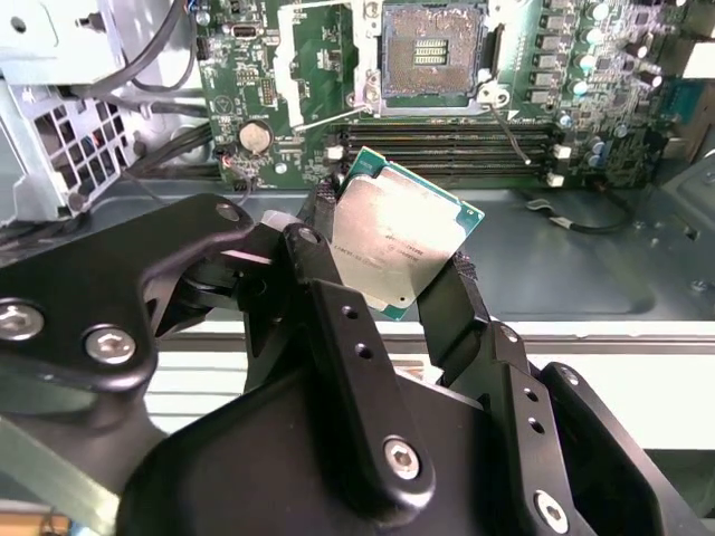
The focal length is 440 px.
### camera-to-cpu cover at [315, 66] minus camera-to-point [314, 391] (cm)? Just the number.
19.6

### What is the range offset of point [187, 50] behind point [31, 287] (cm)? Just the number.
21.7

### Can you estimate how far the cpu cover at [315, 66] is from point [187, 50] (cm)? Just the number.
8.5

### What's the straight distance from point [600, 225] over to point [149, 82] (cm)? Just the number.
30.9

### Order point [344, 393] and point [600, 225] by distance to the camera: which is closest?
point [344, 393]

### distance camera point [149, 82]
(in cm) Just the number.
29.4

### Please tell me the depth of point [273, 203] as seen from the camera. (in cm) Just the number.
31.1

